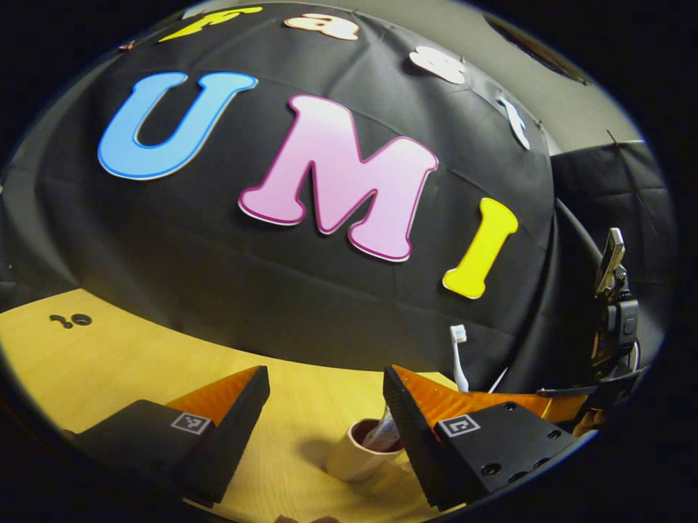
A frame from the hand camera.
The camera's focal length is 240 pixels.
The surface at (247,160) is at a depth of 35.7 cm.
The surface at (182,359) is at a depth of 32.0 cm.
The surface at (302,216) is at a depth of 41.6 cm.
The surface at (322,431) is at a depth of 26.7 cm.
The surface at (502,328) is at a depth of 64.7 cm.
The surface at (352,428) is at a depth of 20.7 cm.
